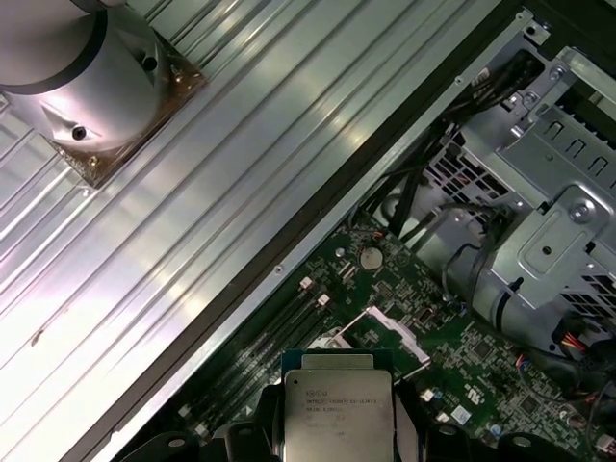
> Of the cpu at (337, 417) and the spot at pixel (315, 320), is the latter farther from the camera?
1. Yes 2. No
1. Yes
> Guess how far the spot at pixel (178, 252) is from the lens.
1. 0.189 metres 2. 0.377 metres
2. 0.377 metres
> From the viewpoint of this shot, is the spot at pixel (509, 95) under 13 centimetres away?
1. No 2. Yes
1. No
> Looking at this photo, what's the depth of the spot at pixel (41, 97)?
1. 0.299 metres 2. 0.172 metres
1. 0.299 metres
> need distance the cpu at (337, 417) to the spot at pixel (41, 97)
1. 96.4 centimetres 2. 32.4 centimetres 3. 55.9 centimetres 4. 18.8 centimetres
2. 32.4 centimetres
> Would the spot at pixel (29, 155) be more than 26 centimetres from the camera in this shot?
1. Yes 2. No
1. Yes
